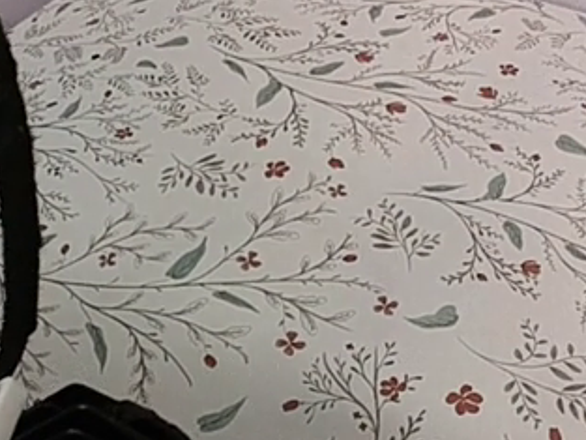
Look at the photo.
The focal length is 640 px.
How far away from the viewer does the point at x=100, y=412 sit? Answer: Roughly 9.5cm from the viewpoint.
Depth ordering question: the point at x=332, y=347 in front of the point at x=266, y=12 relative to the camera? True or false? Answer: true
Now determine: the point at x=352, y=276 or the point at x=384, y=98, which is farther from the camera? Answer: The farther one is the point at x=384, y=98.
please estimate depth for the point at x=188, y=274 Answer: The point at x=188, y=274 sits about 36.3cm away.
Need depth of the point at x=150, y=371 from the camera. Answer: I'd say 31.8cm.
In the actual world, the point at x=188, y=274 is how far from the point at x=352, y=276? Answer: ~9.4cm
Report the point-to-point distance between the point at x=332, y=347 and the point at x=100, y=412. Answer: It's about 23.4cm.
